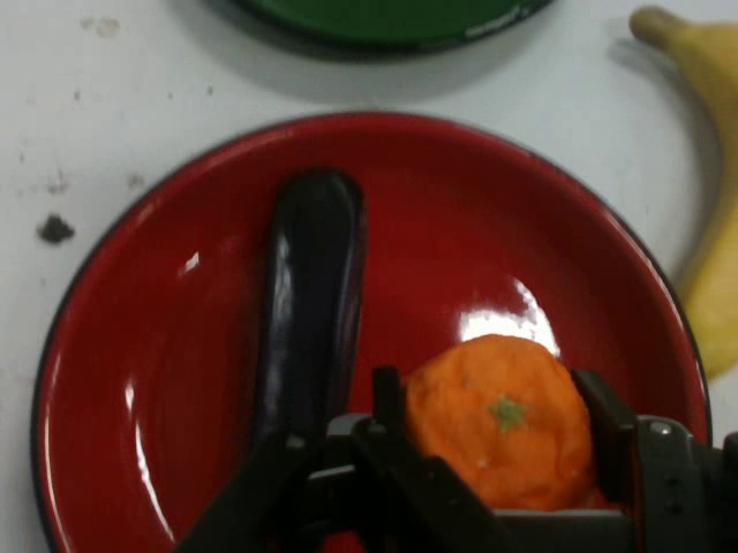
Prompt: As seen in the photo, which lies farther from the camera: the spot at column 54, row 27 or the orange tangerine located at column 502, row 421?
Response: Probably the spot at column 54, row 27.

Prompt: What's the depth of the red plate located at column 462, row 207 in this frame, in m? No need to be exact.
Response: Looks like 0.31 metres.

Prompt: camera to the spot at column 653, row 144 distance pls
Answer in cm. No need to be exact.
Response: 34 centimetres.

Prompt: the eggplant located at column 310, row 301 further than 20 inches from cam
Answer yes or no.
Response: No

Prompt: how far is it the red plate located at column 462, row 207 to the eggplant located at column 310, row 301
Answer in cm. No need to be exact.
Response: The distance is about 9 centimetres.

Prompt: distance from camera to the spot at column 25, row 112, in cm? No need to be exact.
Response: About 33 centimetres.

